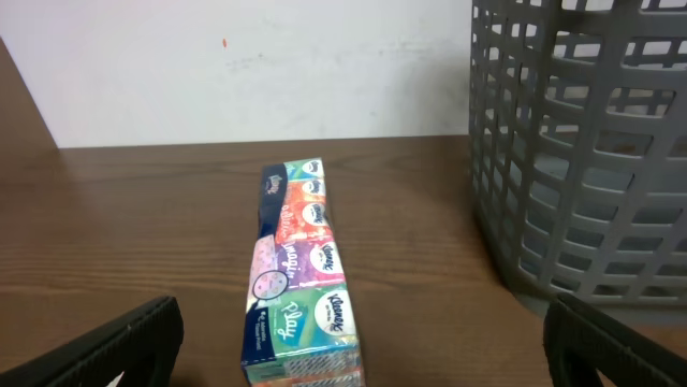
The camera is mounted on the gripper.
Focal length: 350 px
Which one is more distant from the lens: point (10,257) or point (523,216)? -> I'd go with point (10,257).
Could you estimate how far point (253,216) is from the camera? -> Its depth is about 429 millimeters.
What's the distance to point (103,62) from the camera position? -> Around 568 millimeters.
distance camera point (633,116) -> Depth: 169 millimeters.
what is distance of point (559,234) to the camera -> Approximately 226 millimeters.
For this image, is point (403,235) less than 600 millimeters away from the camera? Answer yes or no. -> Yes
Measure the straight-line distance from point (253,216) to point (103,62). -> Around 400 millimeters.
